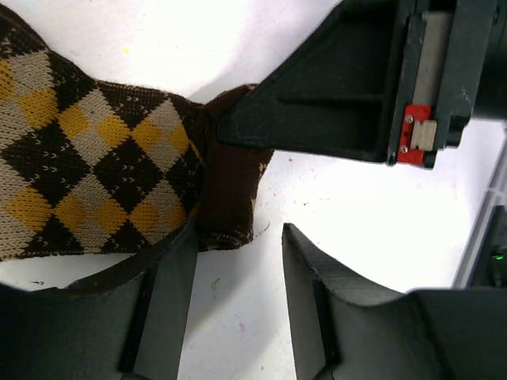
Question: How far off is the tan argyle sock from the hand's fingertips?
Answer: about 6.4 centimetres

